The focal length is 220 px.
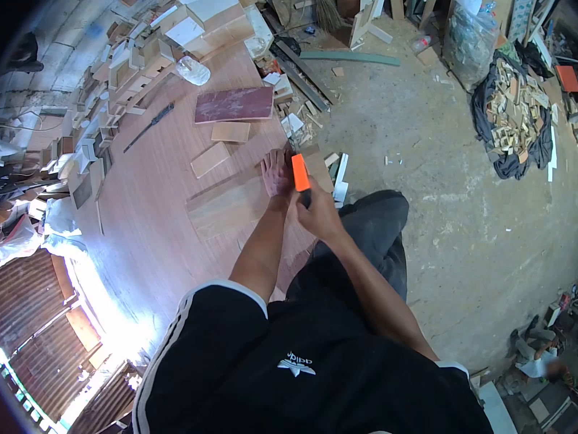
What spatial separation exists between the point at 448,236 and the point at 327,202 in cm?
137.8

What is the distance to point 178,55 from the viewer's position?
1.730 ft

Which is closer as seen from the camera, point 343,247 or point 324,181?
point 343,247

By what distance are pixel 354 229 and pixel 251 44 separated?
63.3cm

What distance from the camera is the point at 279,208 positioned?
1.671 ft

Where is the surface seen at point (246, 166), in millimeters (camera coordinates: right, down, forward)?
(-122, -144, 613)

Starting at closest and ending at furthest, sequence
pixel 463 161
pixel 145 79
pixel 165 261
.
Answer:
1. pixel 145 79
2. pixel 165 261
3. pixel 463 161

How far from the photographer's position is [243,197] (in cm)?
61.8

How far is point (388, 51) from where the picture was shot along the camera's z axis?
3.441 ft

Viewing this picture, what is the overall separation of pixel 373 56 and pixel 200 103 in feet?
3.879

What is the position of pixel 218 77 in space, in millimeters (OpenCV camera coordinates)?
(-227, -432, 567)

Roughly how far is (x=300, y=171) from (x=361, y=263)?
0.681ft

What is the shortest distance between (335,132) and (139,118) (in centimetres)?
105.8

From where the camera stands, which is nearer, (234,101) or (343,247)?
(343,247)

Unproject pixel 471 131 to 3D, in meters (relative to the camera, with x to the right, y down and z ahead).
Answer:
(1.289, -0.641, 1.108)

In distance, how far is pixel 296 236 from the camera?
2.097 ft

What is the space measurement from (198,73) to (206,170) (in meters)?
0.304

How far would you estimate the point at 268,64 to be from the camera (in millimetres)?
1006

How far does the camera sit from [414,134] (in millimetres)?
1171

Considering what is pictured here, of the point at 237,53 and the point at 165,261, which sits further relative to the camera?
the point at 165,261

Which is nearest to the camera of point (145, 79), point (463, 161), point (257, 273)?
point (257, 273)

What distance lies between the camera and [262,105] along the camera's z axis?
0.550 m

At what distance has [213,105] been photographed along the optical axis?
570 mm
